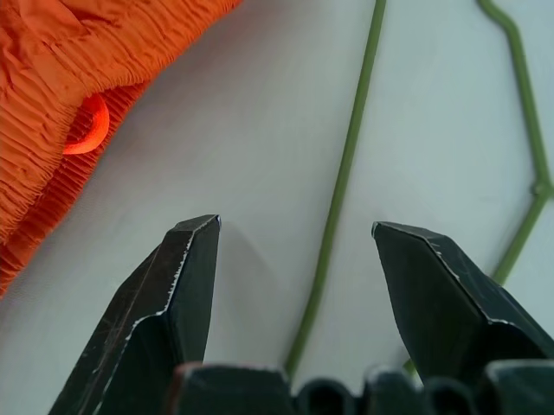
Prompt: Which of the spot at pixel (69,50) and the spot at pixel (349,86) is at the greater distance from the camera? Return JSON.
Response: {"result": "spot at pixel (349,86)"}

Prompt: Which one is closer to the lens, the spot at pixel (183,292) or the spot at pixel (22,165), in this image? Return JSON.
Response: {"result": "spot at pixel (183,292)"}

Prompt: At what distance from the camera does the spot at pixel (76,217) appear in mm? Return JSON.
Response: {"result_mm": 111}

Prompt: What is the depth value of the spot at pixel (38,191) in mm? Return JSON.
Response: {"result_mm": 92}

Prompt: how far away is the spot at pixel (183,292) from the spot at pixel (323,92)
(Unit: mm) Return JSON.
Response: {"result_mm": 96}

Prompt: Depth of the spot at pixel (323,92) from the viewer in mm? Return JSON.
Response: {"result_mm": 130}

